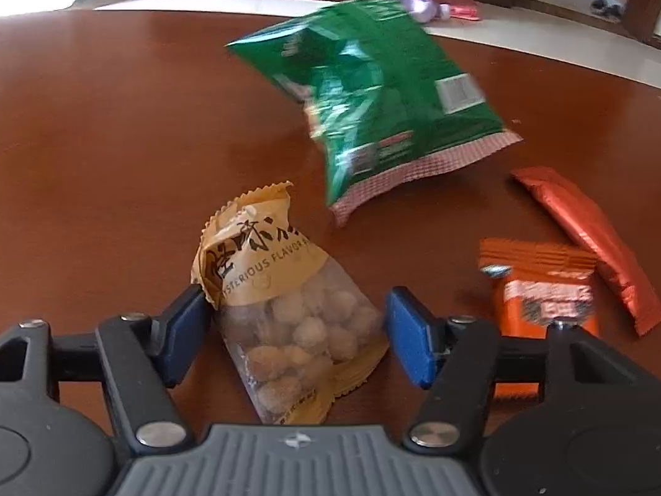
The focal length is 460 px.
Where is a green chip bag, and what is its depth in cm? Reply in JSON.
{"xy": [395, 113], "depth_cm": 20.6}
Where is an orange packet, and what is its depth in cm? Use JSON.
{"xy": [540, 281], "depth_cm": 16.9}
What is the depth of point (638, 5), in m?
2.072
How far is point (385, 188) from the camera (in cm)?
22.5
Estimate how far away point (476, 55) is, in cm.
38.3
